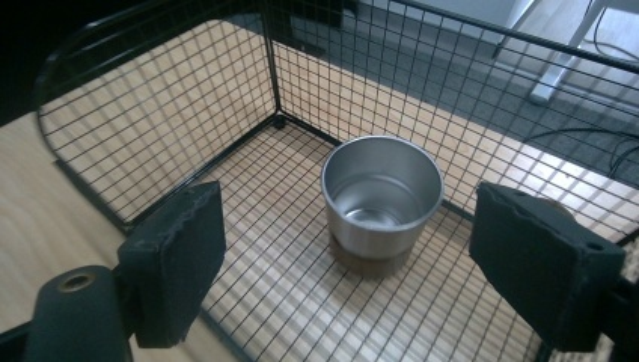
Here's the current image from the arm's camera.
The shiny metal cup at column 382, row 198 is at a depth of 280 millimetres.
The surface at column 256, row 147 is at a depth of 357 millimetres.
The surface at column 333, row 326 is at a depth of 238 millimetres.
The surface at column 42, row 281 is at a depth of 269 millimetres.
